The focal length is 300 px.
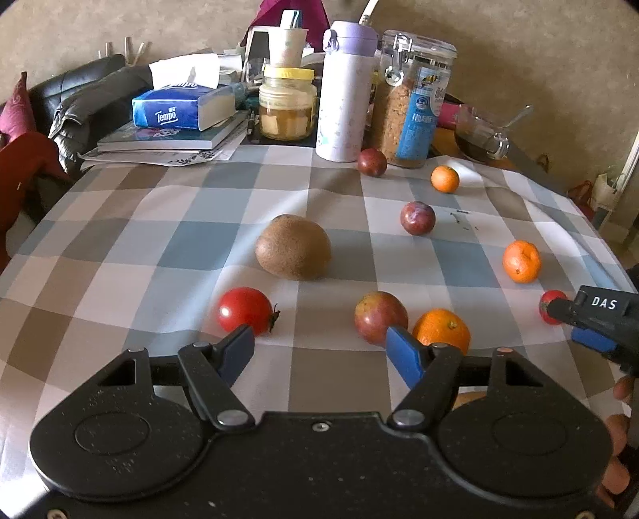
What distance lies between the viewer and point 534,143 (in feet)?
4.491

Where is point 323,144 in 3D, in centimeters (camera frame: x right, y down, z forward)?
(0.2, -15.7, 38.4)

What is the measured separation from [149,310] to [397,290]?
0.198m

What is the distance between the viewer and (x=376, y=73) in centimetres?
32.5

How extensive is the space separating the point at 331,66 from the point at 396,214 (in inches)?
7.87

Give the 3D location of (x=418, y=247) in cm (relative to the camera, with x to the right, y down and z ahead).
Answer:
(9.4, -1.2, 27.9)

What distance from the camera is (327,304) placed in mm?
222

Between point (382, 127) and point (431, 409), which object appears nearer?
point (431, 409)

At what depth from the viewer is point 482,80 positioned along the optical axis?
1.184 metres

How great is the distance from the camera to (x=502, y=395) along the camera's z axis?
6.1cm

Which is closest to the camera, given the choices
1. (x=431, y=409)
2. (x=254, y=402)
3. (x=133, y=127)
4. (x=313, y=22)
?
(x=431, y=409)

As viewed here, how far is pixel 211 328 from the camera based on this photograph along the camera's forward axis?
188 mm

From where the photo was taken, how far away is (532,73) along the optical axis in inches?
42.79

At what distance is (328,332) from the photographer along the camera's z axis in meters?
0.204

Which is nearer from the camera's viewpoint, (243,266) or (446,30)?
(243,266)

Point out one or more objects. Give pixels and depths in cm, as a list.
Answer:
- red tomato [245,310]: 17.9 cm
- orange mandarin [441,331]: 17.5 cm
- reddish plum [380,317]: 18.2 cm
- checked tablecloth [120,224]: 26.5 cm
- brown kiwi [294,246]: 20.8 cm

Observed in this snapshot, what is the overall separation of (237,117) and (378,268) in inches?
14.90

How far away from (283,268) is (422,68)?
296mm
